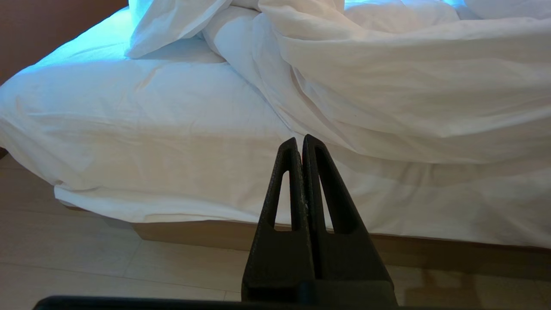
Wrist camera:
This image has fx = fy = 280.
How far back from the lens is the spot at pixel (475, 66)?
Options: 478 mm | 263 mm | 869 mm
263 mm
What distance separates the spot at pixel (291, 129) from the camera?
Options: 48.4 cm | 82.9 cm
48.4 cm
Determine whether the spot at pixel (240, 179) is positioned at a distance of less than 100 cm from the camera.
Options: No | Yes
Yes
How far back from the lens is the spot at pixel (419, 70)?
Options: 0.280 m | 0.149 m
0.280 m
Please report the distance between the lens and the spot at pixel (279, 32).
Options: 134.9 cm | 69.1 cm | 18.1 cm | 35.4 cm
35.4 cm
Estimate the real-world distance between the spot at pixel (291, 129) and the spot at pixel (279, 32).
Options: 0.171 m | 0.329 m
0.171 m
